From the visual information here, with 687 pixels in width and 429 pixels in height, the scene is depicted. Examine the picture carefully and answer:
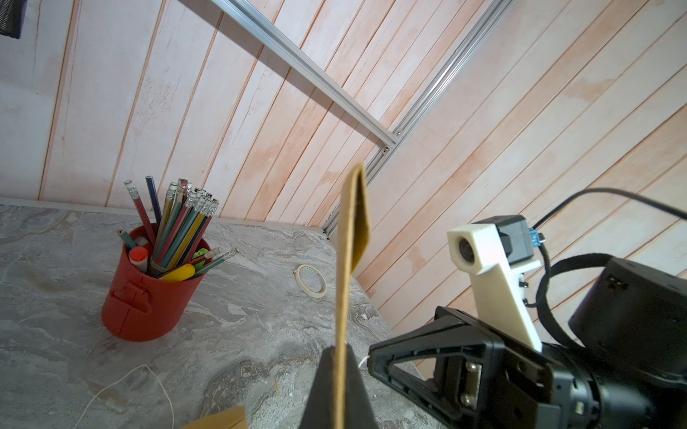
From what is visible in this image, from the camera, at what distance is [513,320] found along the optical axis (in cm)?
16.9

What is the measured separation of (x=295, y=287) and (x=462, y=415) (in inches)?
17.24

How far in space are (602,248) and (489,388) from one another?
0.60 metres

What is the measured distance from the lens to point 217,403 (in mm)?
316

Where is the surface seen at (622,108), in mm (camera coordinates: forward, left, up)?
(511, -606, 222)

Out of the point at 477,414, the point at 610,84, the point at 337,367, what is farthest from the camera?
the point at 610,84

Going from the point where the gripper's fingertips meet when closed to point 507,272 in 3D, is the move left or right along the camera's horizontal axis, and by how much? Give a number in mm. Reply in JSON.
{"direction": "right", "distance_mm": 117}

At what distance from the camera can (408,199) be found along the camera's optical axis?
30.04 inches

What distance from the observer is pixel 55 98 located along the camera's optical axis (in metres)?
0.32

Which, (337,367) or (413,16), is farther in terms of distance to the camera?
(413,16)

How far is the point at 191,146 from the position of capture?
0.46 m

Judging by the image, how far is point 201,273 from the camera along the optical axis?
298 millimetres

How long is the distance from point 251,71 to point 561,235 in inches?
29.38

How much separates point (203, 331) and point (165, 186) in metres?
0.28

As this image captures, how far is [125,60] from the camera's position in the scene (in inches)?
13.25

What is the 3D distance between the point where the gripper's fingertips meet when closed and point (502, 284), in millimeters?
138

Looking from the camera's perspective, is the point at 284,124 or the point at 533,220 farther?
the point at 533,220

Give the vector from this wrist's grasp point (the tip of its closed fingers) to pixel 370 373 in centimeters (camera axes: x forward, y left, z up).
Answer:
(7.6, -2.4, -5.2)

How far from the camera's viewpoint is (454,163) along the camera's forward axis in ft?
2.27

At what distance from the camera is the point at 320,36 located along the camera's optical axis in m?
0.47

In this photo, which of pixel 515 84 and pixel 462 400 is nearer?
pixel 462 400

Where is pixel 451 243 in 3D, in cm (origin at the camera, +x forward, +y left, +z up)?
(19.6, -9.3, -1.8)

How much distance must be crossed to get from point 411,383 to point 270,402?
276mm

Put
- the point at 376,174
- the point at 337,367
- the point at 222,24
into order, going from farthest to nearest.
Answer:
the point at 376,174
the point at 222,24
the point at 337,367

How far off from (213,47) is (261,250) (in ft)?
1.25

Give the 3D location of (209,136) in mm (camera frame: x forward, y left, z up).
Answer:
(467, 249, 152)

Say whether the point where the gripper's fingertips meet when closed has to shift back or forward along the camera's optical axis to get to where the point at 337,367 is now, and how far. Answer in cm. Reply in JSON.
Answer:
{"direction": "back", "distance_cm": 1.8}
